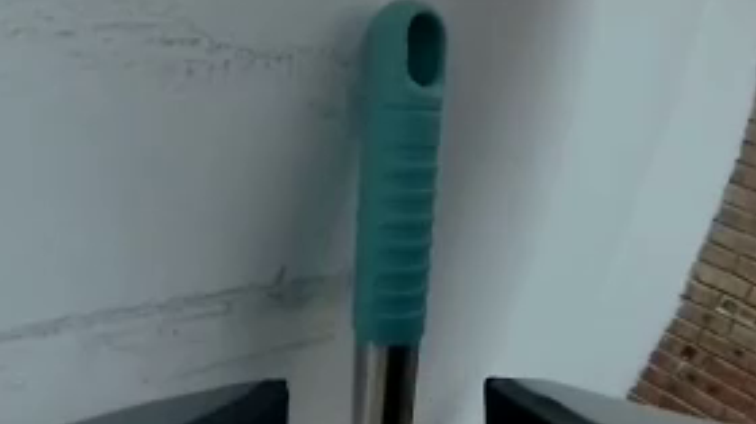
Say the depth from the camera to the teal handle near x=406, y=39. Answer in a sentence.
I'd estimate 0.111 metres.

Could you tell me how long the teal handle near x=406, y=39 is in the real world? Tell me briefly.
close to 0.099 metres

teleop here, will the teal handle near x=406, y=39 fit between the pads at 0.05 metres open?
Yes

